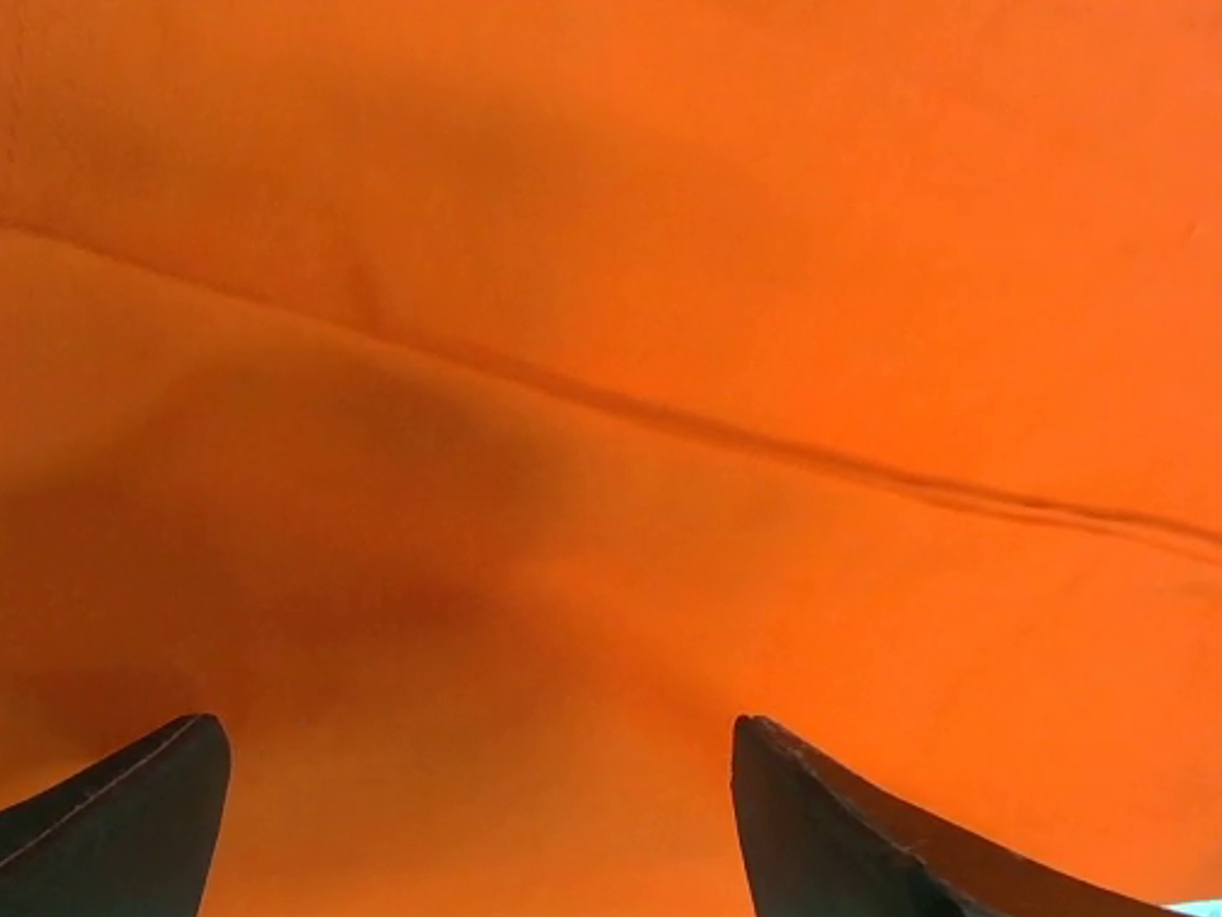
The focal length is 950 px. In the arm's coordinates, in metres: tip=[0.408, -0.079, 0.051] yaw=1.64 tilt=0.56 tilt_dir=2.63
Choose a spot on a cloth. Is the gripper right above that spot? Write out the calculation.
Cloth: pixel (539, 350)
Going straight down, the gripper lands at: (423, 644)
Gap right in the picture ≈ 0.024 m
Gap up in the picture ≈ 0.052 m
Picture right, in the arm's axes = (cos(yaw), sin(yaw)) = (cos(1.64), sin(1.64)) = (-0.069, 0.998)
Picture up, in the arm's axes = (-sin(yaw), cos(yaw)) = (-0.998, -0.069)
Move = gap right × picture right + gap up × picture up = 0.024 × (-0.069, 0.998) + 0.052 × (-0.998, -0.069) = (-0.054, 0.020) m
Goal = tip + move = (0.408, -0.079) + (-0.054, 0.020) = (0.354, -0.059) m
Length of the move = √((-0.054)² + 0.020²) = 0.058 m
Lined up (within 0.02 m)? 0.058 ≥ 0.02, so no
